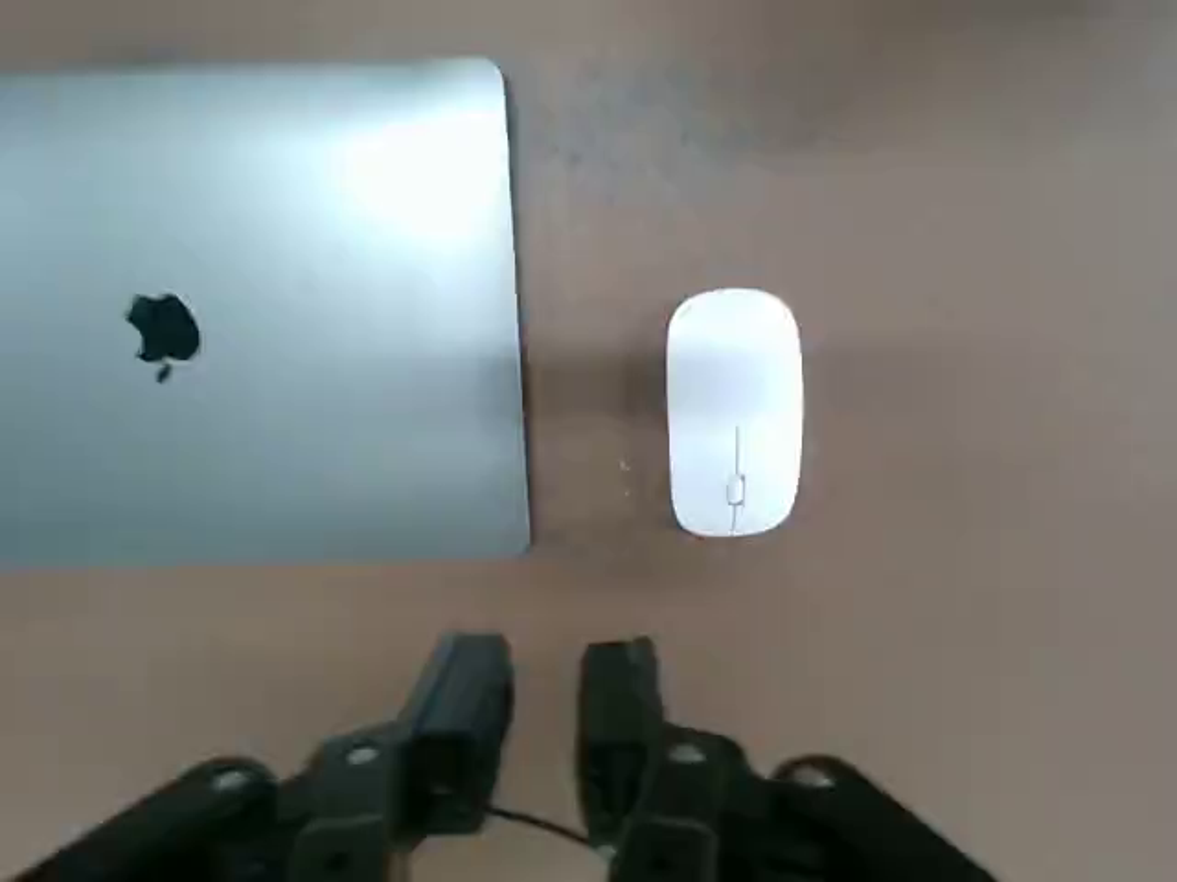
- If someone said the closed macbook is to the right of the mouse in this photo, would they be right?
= no
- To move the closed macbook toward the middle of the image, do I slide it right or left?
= right
